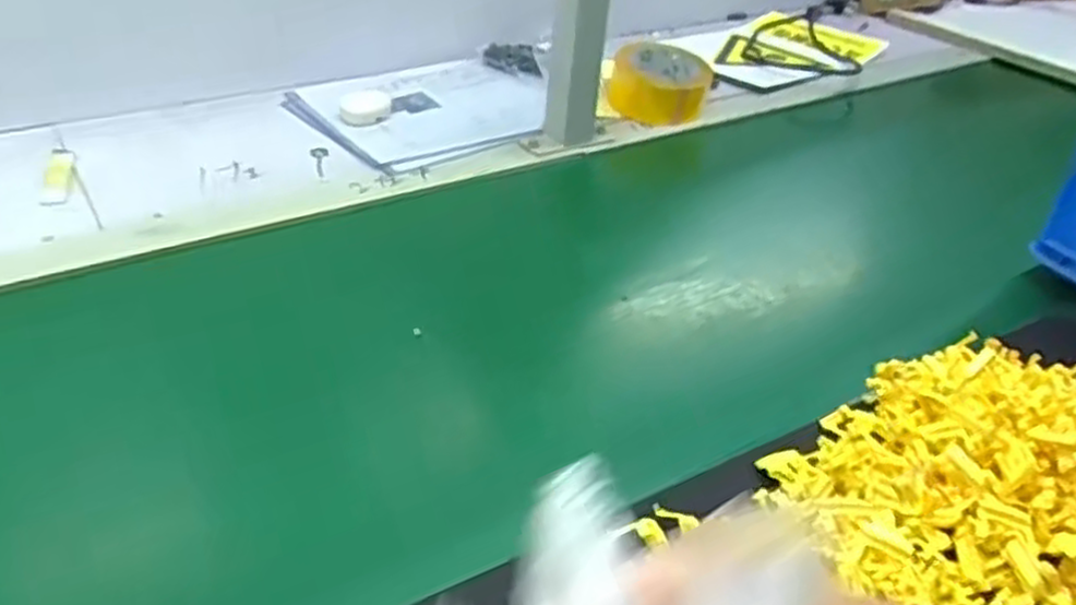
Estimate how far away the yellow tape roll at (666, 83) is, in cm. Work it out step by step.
Endpoints: (605, 83), (711, 83)
Physical size ≈ 11.5 cm
Size in pixels = 711 - 605 = 106 px
Focal length ≈ 840 px
Distance from the camera = focal length · physical size / size in pixels = 840 · 11.5 / 106 = 91.1 cm
